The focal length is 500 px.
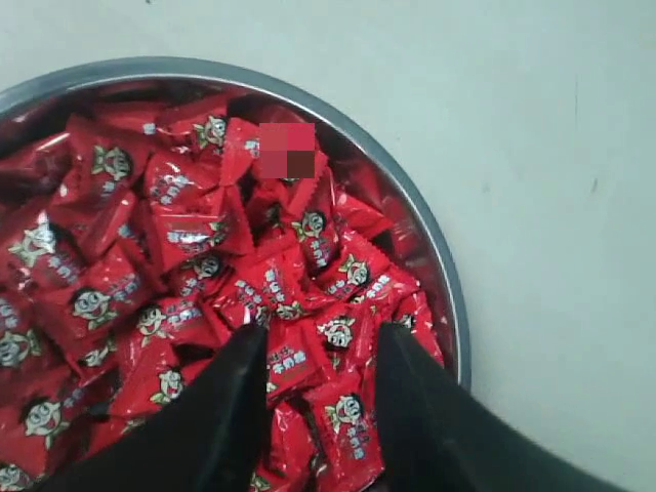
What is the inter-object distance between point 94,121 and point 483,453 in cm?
17.4

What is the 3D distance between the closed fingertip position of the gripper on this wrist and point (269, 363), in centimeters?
9.3

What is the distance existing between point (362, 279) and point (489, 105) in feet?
0.451

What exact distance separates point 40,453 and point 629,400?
31.6 cm

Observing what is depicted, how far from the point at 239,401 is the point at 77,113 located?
0.477 ft

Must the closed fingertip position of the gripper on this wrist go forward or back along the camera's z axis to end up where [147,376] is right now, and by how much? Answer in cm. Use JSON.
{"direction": "forward", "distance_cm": 6.7}

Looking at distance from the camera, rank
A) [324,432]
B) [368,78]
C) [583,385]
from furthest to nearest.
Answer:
[583,385] > [368,78] > [324,432]

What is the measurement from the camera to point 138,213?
194 mm

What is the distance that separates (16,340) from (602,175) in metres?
0.326

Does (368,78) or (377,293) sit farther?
(368,78)

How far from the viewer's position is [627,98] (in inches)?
13.42

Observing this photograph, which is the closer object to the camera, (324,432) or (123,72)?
(123,72)

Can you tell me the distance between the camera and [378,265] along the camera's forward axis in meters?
0.239

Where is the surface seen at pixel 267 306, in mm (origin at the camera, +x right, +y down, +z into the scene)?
(-26, 36, 220)

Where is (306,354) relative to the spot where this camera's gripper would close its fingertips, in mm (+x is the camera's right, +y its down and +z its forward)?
(-8, 23, 95)

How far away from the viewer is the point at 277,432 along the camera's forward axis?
8.07 inches

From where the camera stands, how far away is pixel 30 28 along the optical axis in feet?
0.685

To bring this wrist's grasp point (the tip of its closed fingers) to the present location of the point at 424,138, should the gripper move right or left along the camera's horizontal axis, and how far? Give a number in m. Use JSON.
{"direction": "right", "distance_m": 0.054}

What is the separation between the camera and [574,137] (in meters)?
0.318

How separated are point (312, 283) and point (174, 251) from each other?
5.9 centimetres

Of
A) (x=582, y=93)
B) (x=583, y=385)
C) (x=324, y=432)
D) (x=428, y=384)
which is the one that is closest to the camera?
(x=428, y=384)

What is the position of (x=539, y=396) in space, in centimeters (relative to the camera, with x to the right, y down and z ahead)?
(12.0, 9.7, 28.7)

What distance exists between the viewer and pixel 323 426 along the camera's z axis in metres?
0.213

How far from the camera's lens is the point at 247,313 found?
0.705 feet

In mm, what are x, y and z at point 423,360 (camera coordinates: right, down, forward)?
(19, 26, 97)

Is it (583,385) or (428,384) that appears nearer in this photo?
(428,384)

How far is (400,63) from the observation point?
10.83 inches
